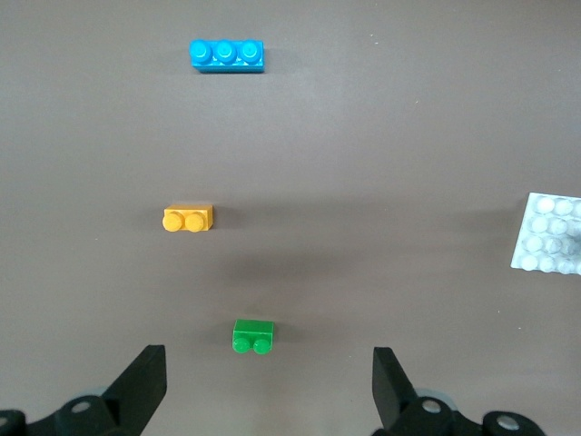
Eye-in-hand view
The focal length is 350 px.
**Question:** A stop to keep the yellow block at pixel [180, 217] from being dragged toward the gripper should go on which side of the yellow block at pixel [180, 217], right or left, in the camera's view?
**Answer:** right

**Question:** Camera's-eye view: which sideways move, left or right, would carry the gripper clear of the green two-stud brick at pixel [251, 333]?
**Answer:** right

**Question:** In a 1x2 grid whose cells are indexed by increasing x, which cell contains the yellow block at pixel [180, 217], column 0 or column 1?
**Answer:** column 0

